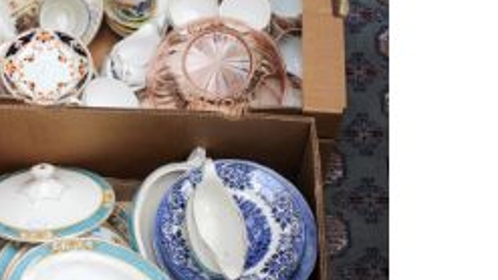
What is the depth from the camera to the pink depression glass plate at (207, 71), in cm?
160.4
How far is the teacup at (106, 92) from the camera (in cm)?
161.4
